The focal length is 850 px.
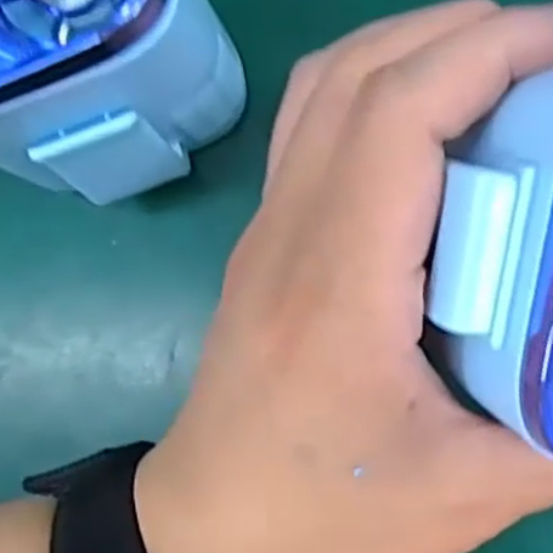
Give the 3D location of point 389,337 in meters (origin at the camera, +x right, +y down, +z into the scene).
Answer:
(0.020, 0.011, 0.146)

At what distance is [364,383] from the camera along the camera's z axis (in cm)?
14.7

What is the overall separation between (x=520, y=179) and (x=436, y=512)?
65 millimetres

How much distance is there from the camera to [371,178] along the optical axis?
145mm

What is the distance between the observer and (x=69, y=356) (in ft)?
0.821

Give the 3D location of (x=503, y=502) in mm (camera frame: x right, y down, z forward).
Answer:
(45, 44, 163)

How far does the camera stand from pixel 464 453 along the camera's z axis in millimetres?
158

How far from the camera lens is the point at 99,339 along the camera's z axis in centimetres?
25.0

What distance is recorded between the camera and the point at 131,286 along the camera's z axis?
0.251 metres

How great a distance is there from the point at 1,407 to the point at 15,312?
2.8cm

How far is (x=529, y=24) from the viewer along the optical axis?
15.0cm

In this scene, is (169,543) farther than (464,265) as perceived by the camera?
Yes

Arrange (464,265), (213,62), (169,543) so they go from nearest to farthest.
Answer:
(464,265)
(169,543)
(213,62)

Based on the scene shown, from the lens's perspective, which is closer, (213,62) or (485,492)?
(485,492)

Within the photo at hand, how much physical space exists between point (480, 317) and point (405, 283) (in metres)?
0.014

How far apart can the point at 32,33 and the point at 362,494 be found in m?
0.109

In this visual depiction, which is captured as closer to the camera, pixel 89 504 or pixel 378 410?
pixel 378 410

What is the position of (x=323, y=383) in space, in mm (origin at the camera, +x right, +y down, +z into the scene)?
(8, 19, 147)

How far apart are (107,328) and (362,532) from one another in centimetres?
11.9

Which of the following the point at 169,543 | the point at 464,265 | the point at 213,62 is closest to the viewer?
the point at 464,265

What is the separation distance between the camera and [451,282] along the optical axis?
0.145 meters

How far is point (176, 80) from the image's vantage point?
7.99 inches
